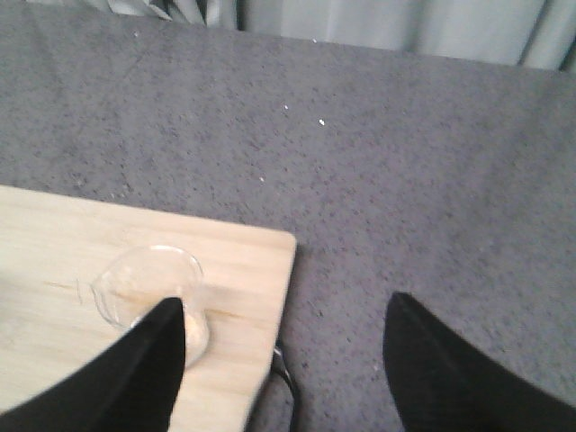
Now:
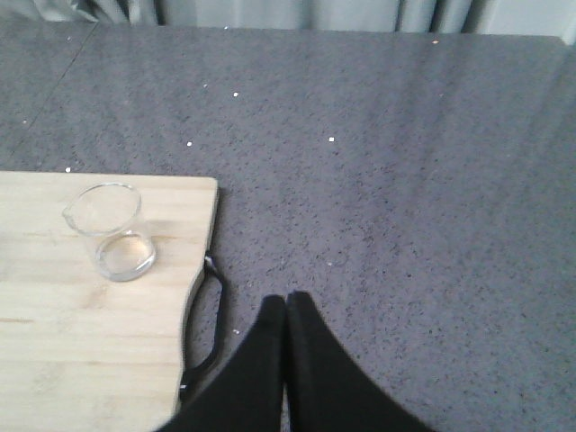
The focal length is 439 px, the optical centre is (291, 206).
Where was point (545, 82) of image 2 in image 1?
out of view
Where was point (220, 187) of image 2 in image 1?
[298, 245]
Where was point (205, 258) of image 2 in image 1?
[274, 353]
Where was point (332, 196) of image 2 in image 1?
[446, 277]
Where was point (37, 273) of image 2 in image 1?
[50, 345]
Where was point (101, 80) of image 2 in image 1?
[166, 87]
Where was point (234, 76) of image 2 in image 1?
[321, 100]
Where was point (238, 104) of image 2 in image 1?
[325, 135]
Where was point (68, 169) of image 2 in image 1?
[113, 195]
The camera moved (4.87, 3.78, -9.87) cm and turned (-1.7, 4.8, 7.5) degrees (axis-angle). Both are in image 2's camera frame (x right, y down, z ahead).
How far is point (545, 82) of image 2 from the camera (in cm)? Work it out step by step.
Same point in image 1: out of view, so can't triangulate
Estimated depth ≈ 56.6 cm
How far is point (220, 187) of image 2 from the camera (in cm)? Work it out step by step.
Same point in image 1: (298, 245)
Lens distortion: small
Without the rotation = (298, 245) rotated by (1.7, -4.8, -7.5) degrees = (265, 233)
Parallax in y = 233 − 187 = 46 px
Pixels from centre = 233 − 206 = 27 px
Depth = (focal length × move down − pixels from centre × move ahead) / parallax = (439 × 3.78 − 27 × (-9.87)) / 46 = (1659.42 − (-266.49)) / 46 = 1925.91 / 46 = 41.9 cm
